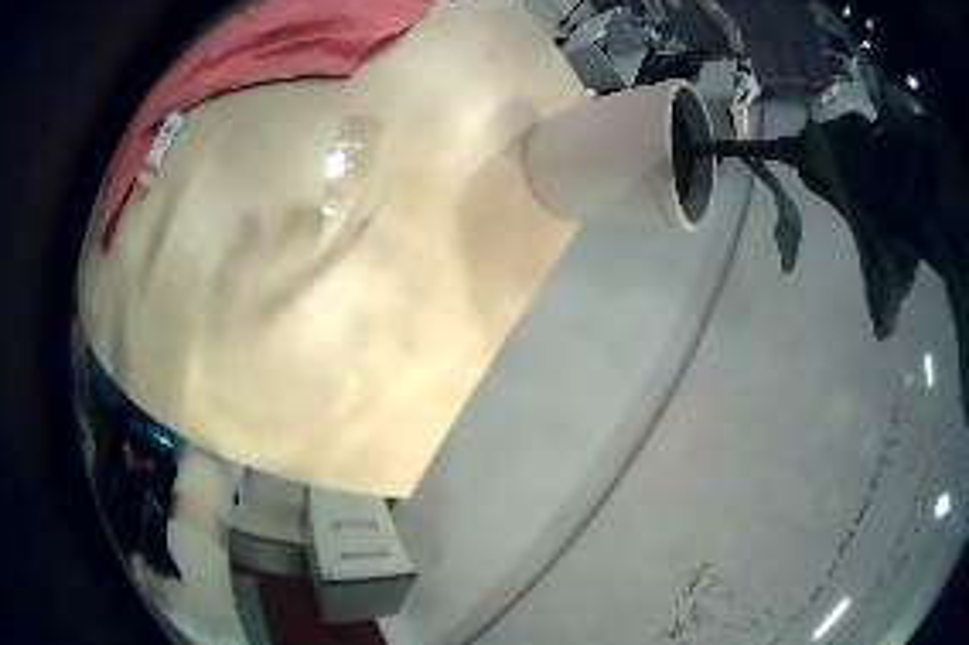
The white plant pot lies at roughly 21 cm from the camera.
